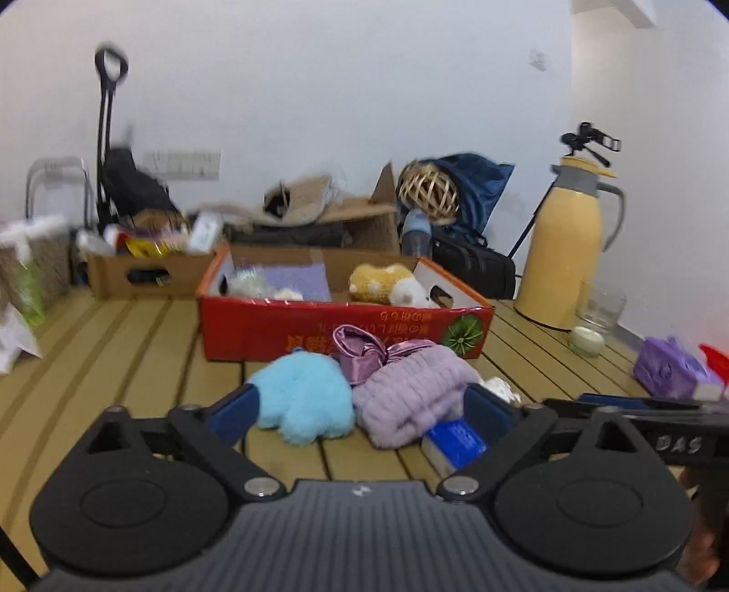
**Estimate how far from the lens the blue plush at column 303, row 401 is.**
24.6 centimeters

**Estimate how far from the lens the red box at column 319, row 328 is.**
33.1 centimeters

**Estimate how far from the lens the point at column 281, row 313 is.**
31.6 centimeters

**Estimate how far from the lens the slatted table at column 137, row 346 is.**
32.1 centimeters

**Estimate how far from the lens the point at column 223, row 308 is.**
30.0 centimeters

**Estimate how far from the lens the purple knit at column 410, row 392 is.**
25.0 centimeters

